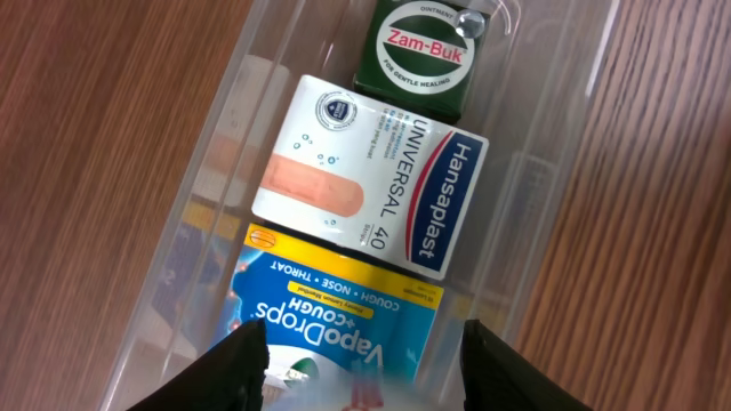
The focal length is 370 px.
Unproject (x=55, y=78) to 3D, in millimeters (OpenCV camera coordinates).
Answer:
(-199, -82, 235)

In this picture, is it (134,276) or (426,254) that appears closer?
(426,254)

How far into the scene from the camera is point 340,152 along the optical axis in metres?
0.193

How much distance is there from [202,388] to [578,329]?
239 mm

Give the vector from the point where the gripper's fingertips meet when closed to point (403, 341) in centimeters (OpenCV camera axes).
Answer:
(2.1, 3.8, 10.1)

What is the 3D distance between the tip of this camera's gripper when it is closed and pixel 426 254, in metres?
0.103

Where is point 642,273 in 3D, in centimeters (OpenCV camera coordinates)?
(17.6, 4.3, 23.4)

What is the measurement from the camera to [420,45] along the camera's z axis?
20.8 centimetres

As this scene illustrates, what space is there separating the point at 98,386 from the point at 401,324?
19.2 centimetres

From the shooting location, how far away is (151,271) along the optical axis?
23.0cm

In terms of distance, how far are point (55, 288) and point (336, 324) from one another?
0.595 ft

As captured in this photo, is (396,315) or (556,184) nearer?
(396,315)

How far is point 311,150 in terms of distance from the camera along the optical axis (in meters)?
0.192

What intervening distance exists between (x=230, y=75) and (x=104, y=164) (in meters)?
0.097

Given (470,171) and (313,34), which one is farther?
(313,34)

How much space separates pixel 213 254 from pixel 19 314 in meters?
0.125

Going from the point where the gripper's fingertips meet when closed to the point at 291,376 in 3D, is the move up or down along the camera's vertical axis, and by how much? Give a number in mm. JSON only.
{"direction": "down", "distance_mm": 56}

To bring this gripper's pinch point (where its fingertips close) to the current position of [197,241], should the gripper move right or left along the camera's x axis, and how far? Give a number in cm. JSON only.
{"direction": "left", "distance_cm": 10.5}

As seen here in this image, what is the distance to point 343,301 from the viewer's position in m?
0.195

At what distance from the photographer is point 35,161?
232mm

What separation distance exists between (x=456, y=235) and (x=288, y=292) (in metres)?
0.093

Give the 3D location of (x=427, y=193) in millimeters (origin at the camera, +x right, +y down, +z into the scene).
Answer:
(32, -7, 194)

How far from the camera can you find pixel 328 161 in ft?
0.632

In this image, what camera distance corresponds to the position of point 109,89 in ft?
0.772

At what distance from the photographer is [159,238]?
231mm
